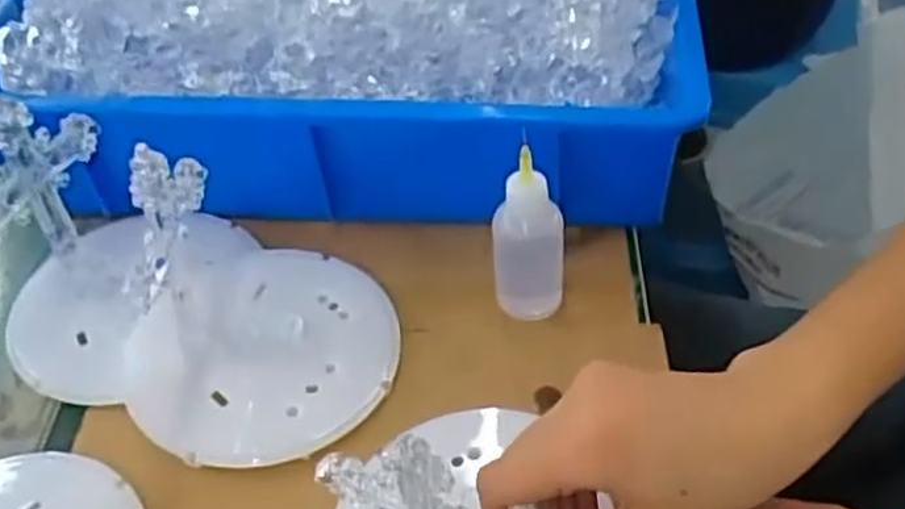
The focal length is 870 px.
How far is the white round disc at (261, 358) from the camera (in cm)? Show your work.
Edge pixels: (126, 358), (400, 358)
Real size ~ 13.7 cm
Size in pixels = 400 - 126 = 274 px
Depth = focal length * real size / size in pixels = 870 * 13.7 / 274 = 43.5 cm
